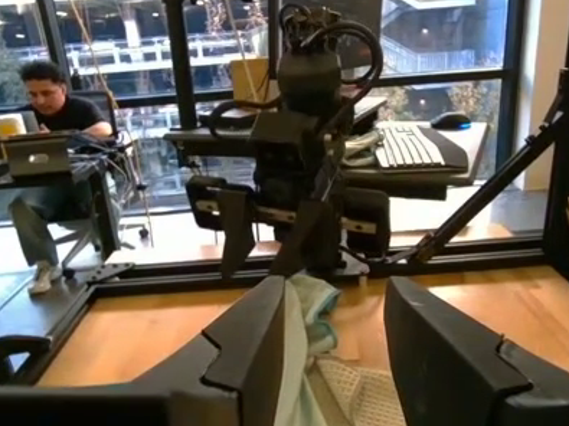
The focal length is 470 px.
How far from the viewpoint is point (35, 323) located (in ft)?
7.299

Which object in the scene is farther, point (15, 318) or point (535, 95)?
point (535, 95)

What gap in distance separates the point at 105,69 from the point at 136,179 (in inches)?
44.26

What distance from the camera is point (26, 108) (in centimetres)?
271.1

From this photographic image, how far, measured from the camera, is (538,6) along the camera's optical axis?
282.0cm

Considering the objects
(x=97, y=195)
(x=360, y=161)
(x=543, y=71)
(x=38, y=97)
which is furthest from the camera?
(x=543, y=71)

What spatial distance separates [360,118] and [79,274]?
1.960 m

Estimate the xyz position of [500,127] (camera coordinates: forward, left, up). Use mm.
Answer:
(3288, -1544, 612)

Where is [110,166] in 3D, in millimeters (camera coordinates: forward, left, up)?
(2185, 811, 217)

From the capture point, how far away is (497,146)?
333.3 cm

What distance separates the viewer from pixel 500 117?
3.285 meters

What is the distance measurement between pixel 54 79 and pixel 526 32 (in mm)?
2890

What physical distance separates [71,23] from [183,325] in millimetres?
3035

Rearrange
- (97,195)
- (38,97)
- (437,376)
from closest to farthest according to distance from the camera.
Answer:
(437,376), (97,195), (38,97)

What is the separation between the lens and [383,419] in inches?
17.44

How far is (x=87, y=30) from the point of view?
119.60 inches

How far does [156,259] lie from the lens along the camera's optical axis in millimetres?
800

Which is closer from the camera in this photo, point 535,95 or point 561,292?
point 561,292

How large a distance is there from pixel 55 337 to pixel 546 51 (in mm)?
3196

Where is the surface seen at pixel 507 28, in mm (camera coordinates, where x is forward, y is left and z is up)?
(3100, -1507, 1250)

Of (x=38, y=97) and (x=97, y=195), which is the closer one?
(x=97, y=195)

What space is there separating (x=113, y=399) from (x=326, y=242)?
0.363 meters

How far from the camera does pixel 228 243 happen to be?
0.391 metres
